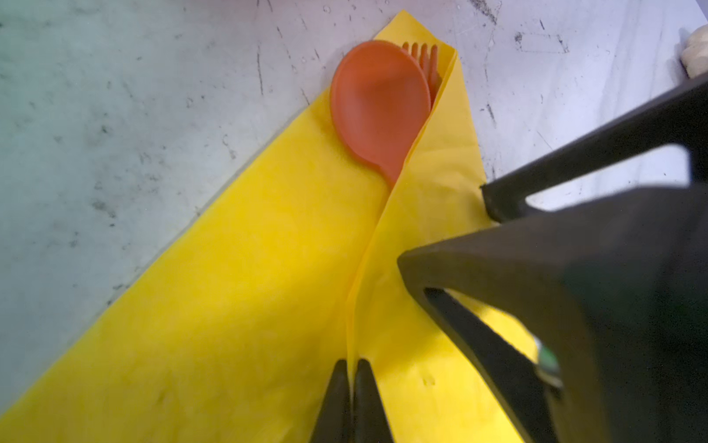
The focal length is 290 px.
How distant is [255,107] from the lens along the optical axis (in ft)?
0.351

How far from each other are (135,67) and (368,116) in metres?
0.080

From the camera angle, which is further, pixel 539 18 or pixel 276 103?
pixel 539 18

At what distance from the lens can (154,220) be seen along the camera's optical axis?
89 millimetres

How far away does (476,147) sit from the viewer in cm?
13.1

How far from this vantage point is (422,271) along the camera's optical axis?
0.291 ft

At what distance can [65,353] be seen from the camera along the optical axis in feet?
0.251

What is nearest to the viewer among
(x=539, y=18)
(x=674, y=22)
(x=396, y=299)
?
(x=396, y=299)

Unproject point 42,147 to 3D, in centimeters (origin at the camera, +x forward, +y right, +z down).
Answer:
(8.2, -8.8, -2.0)

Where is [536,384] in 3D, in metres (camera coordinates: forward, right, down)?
(0.074, 0.045, 0.037)

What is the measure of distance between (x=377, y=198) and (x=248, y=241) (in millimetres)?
50

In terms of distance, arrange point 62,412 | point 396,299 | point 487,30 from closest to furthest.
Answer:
1. point 62,412
2. point 396,299
3. point 487,30

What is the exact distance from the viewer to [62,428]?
0.241ft

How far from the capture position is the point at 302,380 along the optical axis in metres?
0.094

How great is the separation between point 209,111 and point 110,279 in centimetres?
5.7

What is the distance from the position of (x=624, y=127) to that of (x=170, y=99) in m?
0.136

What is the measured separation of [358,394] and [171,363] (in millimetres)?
51

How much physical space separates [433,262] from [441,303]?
22mm

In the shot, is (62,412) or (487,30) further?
(487,30)

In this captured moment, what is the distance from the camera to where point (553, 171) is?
9.8 centimetres

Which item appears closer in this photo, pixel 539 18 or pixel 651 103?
pixel 651 103

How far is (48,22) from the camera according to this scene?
0.289ft

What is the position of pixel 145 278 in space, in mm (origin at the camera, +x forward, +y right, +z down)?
(85, -60, 15)
